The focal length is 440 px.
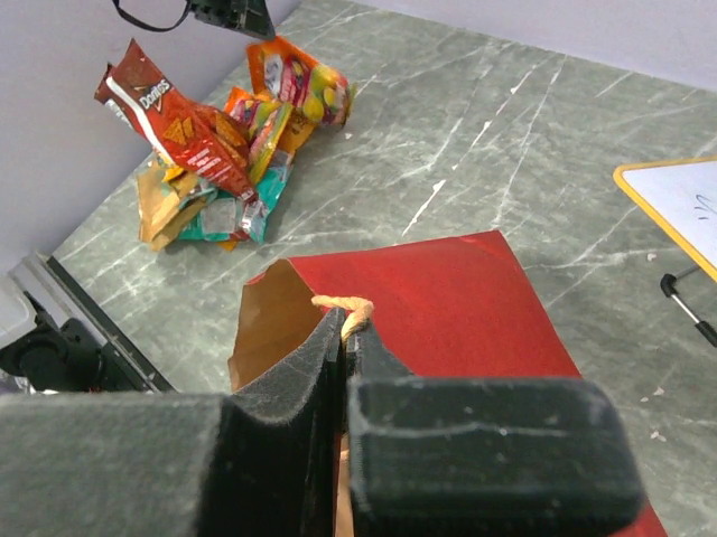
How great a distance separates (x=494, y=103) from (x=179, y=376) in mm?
573

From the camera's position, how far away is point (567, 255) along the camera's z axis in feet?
1.652

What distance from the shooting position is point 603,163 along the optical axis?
1.786ft

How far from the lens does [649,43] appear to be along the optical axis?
22.11 inches

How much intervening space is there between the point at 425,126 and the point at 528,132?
0.144 m

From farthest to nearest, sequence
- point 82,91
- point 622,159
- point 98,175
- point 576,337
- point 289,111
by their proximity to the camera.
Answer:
point 98,175
point 82,91
point 289,111
point 622,159
point 576,337

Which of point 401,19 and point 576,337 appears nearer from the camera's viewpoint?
point 576,337

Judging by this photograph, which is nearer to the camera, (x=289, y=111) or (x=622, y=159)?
(x=622, y=159)

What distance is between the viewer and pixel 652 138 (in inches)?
21.35

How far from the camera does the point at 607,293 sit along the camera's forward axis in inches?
18.62

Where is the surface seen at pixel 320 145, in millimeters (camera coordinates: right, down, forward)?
(-71, -185, 683)

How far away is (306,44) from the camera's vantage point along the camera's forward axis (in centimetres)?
81.2

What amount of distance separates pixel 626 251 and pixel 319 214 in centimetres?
38.6

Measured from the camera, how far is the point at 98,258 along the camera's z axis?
0.701 m

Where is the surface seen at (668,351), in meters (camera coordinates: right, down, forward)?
(0.299, 0.086, 0.433)

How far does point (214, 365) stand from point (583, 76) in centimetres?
63.7

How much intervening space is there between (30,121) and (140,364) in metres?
0.409

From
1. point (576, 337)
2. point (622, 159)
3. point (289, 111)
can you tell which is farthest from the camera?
point (289, 111)

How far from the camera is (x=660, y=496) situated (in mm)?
384

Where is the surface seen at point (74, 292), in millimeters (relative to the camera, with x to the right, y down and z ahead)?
(-459, 43, 685)

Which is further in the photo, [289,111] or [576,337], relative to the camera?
[289,111]

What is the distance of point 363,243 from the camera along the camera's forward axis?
0.582 metres

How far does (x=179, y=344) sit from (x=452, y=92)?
0.533 m
